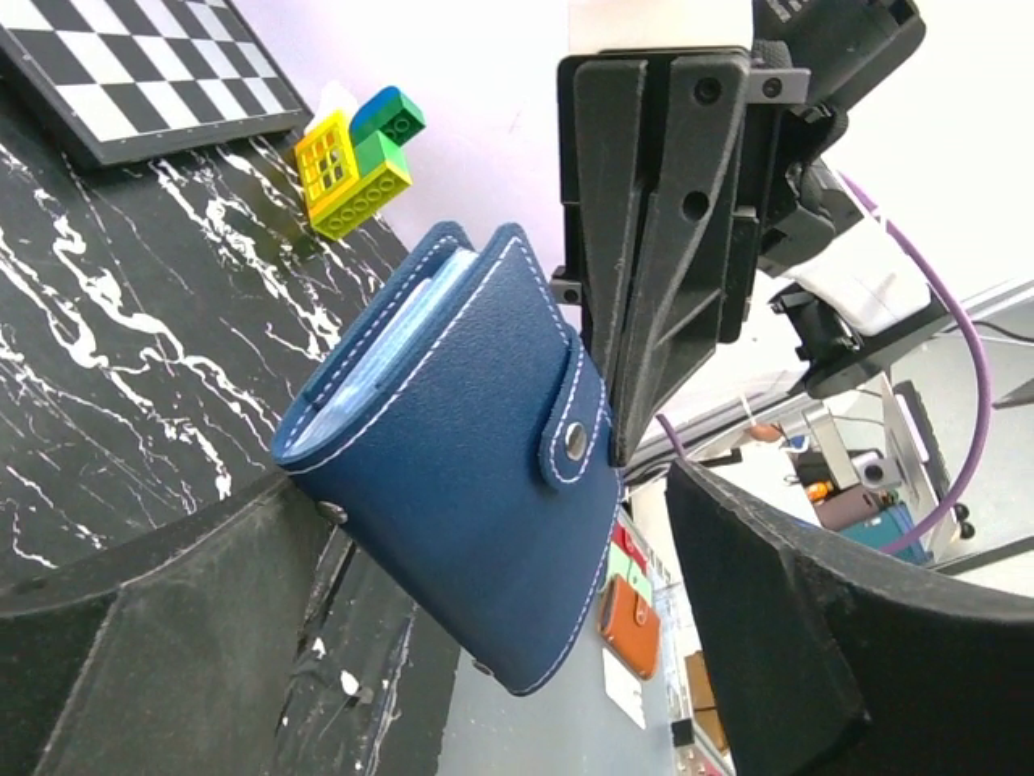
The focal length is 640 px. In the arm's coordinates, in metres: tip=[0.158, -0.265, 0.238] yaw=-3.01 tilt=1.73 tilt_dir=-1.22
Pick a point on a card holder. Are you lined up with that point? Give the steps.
Card holder: pixel (461, 451)
Going straight down, the gripper lands at: (497, 470)
Error right in the image ≈ -0.017 m
Error up in the image ≈ -0.012 m, ignoring height (the point only appears above the landing spot because of the viewpoint)
Image right, in the arm's axes = (cos(yaw), sin(yaw)) = (cos(-3.01), sin(-3.01)) = (-0.991, -0.131)
Image up, in the arm's axes = (-sin(yaw), cos(yaw)) = (0.131, -0.991)
Move = error right · image right + error up · image up = -0.017 · (-0.991, -0.131) + (-0.012) · (0.131, -0.991) = (0.015, 0.014) m
Goal = tip + move = (0.158, -0.265) + (0.015, 0.014) = (0.173, -0.251) m
Length of the move = √(0.015² + 0.014²) = 0.021 m
Lined up (within 0.02 m)? 0.021 ≥ 0.02, so no
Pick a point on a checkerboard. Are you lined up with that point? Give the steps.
Checkerboard: pixel (131, 80)
Going straight down, the gripper lands at: (497, 470)
Error right in the image ≈ -0.172 m
Error up in the image ≈ 0.359 m
Image right, in the arm's axes = (cos(yaw), sin(yaw)) = (cos(-3.01), sin(-3.01)) = (-0.991, -0.131)
Image up, in the arm's axes = (-sin(yaw), cos(yaw)) = (0.131, -0.991)
Move = error right · image right + error up · image up = -0.172 · (-0.991, -0.131) + 0.359 · (0.131, -0.991) = (0.217, -0.333) m
Goal = tip + move = (0.158, -0.265) + (0.217, -0.333) = (0.375, -0.598) m
Length of the move = √(0.217² + (-0.333)²) = 0.397 m
Lined up (within 0.02 m)? 0.397 ≥ 0.02, so no
